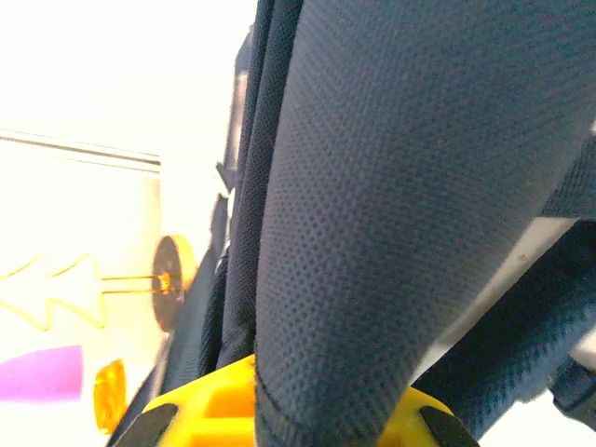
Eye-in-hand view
Is the spot at (197, 94) set back farther from the camera than the spot at (197, 53)?
yes
How far away does the spot at (151, 79) sit from the point where this was shot, in centimetres? Round it.
51 cm, roughly.
quick q: the spot at (95, 338) under 30 cm from the cam?
no
Estimate depth: the spot at (134, 132). Report lengths in centimetres. Round it.
Depth: 65 cm.
